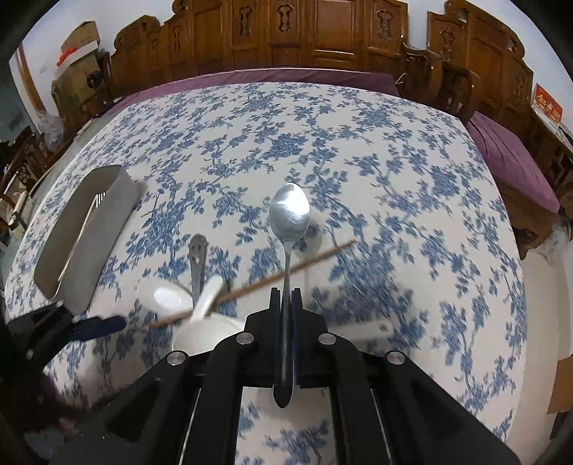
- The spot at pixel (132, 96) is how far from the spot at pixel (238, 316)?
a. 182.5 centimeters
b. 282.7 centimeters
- a
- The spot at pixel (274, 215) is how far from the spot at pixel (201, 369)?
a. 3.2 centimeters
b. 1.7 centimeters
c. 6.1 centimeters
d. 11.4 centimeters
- d
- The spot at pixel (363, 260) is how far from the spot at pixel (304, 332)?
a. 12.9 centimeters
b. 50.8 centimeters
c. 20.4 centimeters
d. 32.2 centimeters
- a
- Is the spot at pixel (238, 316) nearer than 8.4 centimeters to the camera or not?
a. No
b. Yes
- a
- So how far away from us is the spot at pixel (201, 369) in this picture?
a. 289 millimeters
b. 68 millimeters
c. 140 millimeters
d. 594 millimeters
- b
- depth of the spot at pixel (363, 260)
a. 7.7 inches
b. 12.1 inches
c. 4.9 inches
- a
